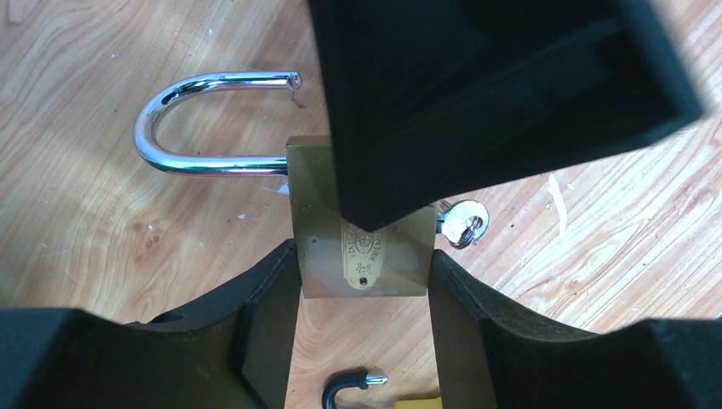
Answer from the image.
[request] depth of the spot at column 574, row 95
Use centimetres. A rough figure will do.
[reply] 6
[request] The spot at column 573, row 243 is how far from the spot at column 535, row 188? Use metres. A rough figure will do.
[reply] 0.04
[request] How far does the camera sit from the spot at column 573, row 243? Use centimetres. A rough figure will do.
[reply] 19
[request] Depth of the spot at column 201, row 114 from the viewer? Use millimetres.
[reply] 178
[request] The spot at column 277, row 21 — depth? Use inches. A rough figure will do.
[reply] 7
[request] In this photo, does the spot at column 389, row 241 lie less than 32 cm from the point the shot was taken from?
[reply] yes
